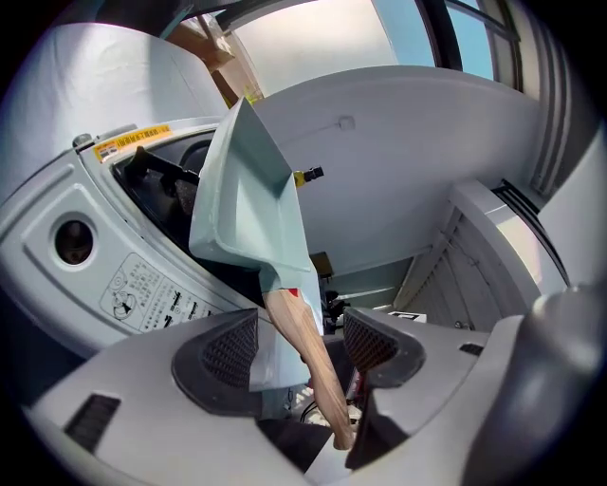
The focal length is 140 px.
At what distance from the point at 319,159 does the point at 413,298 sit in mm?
4525

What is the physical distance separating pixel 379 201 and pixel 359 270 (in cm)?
130.4

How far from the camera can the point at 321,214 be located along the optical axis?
1461mm

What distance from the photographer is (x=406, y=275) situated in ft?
9.91

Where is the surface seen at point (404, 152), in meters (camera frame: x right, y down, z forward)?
(0.885, -0.785, 0.976)

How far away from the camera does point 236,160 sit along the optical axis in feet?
0.51

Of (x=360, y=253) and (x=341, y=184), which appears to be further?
(x=360, y=253)

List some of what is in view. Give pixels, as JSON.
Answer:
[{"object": "wooden handle", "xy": [306, 327]}]

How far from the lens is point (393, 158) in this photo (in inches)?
40.30

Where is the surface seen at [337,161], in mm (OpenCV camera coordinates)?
(281, -663, 1076)

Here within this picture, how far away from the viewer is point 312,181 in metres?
1.20

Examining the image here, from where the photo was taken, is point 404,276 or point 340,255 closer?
point 340,255

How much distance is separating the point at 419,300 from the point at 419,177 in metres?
3.51

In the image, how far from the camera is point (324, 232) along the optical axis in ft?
5.40

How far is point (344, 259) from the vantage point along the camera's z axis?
205.6 centimetres

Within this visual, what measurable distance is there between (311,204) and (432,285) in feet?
10.40

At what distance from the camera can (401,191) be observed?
1.26 metres

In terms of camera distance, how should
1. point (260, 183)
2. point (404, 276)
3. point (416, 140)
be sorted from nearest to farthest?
point (260, 183) < point (416, 140) < point (404, 276)
